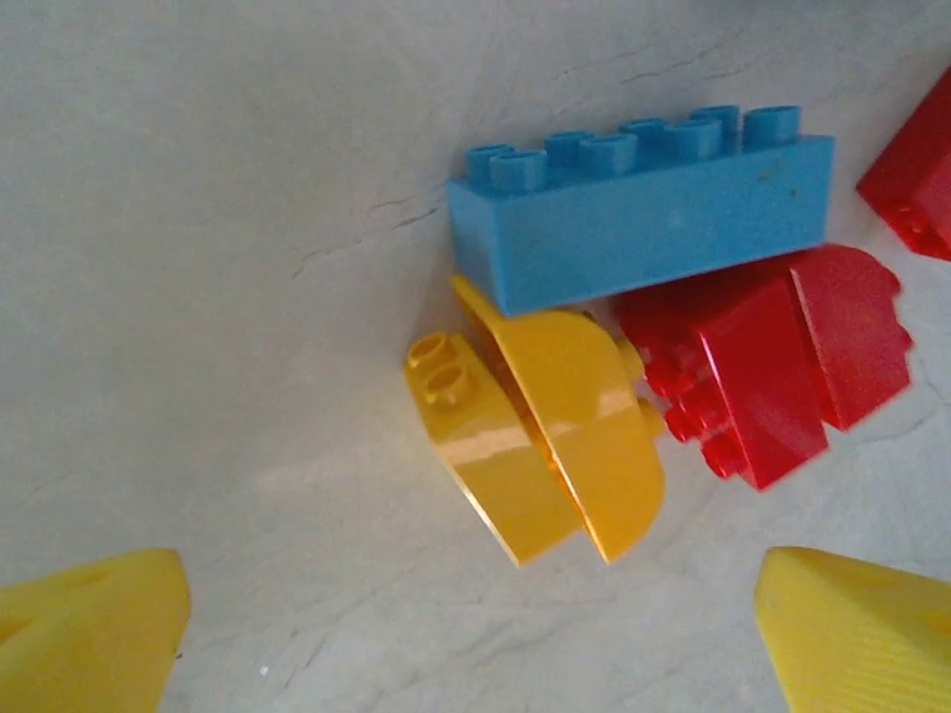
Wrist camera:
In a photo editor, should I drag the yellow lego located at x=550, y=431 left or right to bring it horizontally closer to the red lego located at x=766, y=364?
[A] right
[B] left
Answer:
[A]
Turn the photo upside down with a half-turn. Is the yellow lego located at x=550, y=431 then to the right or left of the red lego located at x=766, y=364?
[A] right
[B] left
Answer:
[A]
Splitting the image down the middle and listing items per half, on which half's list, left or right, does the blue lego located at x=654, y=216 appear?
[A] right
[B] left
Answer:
[A]
